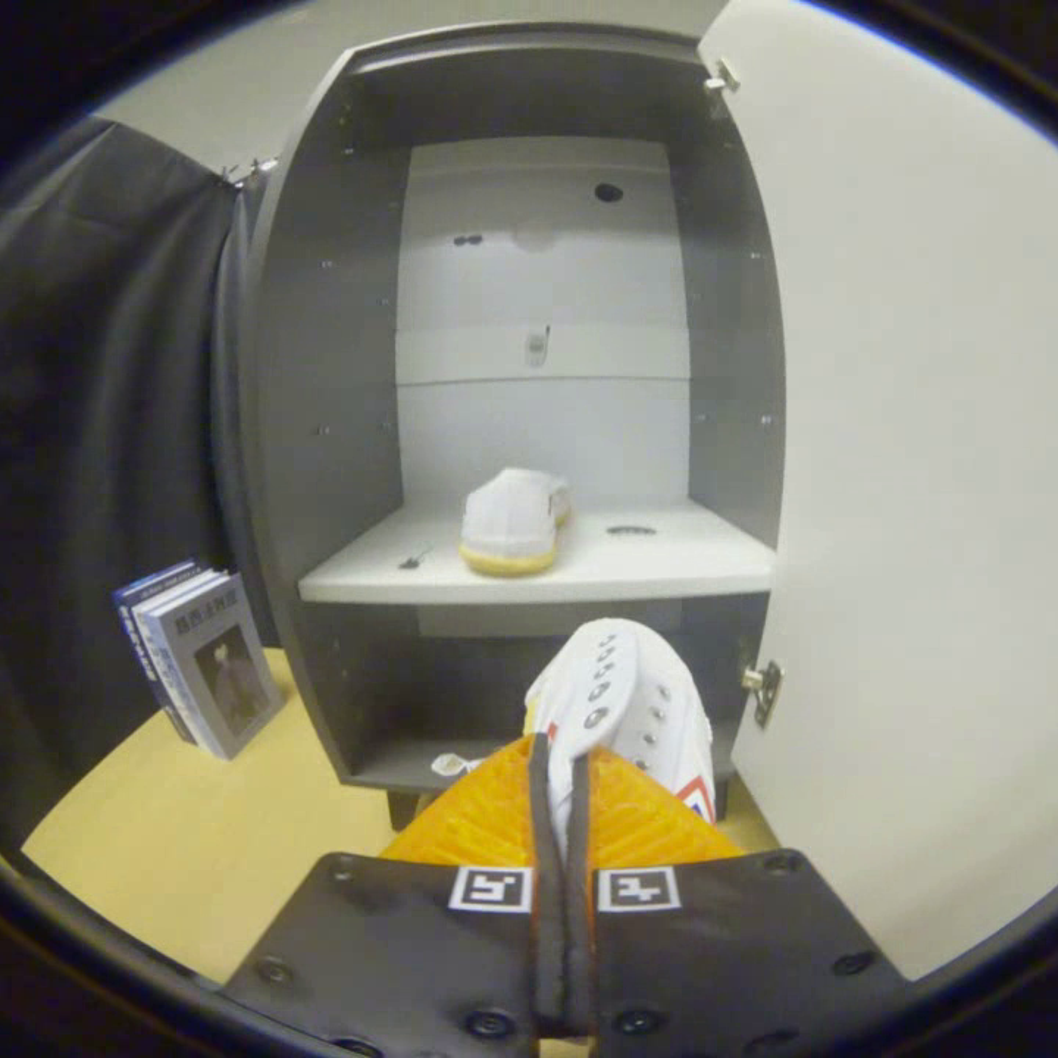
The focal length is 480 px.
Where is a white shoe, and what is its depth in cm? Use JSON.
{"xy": [516, 512], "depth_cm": 29.1}
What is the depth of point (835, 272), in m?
0.195
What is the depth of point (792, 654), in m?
0.276
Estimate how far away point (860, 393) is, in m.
0.204
